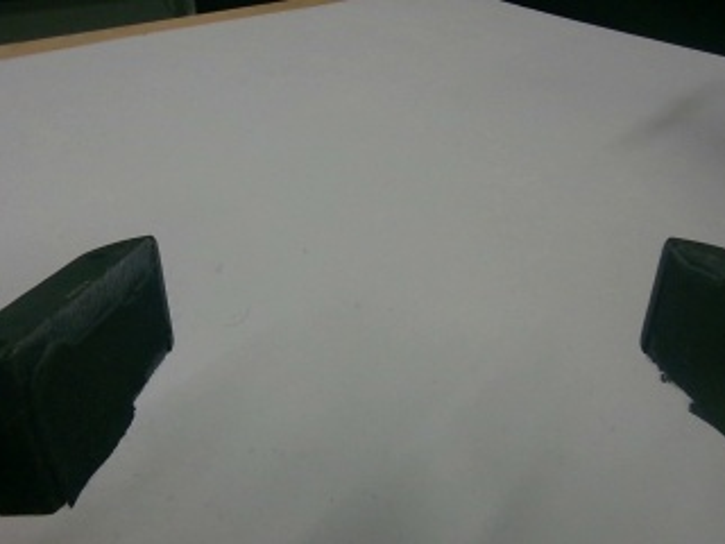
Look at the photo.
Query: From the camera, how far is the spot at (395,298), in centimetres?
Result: It's 19.8 cm away.
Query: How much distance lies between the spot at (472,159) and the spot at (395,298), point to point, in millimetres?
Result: About 136 mm apart.
